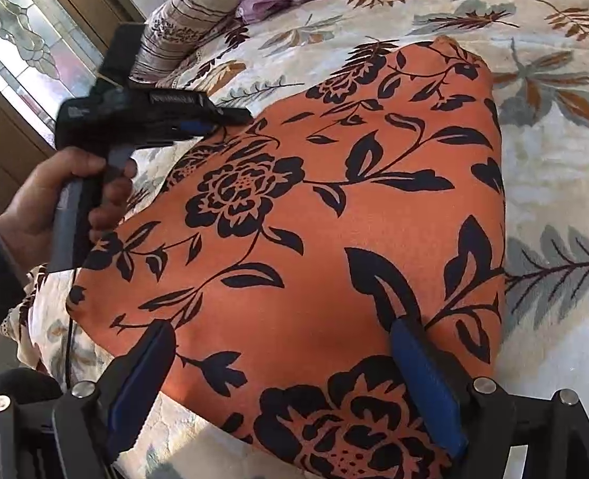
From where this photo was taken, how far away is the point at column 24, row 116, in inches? 26.4 in.
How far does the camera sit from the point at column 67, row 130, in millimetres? Approximately 181 mm.
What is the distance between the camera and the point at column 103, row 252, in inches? Maybe 7.5 in.
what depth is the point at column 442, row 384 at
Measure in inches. Looks like 2.9 in.
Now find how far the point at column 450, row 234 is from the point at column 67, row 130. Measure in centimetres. About 24.4 cm.
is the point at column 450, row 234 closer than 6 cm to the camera No.
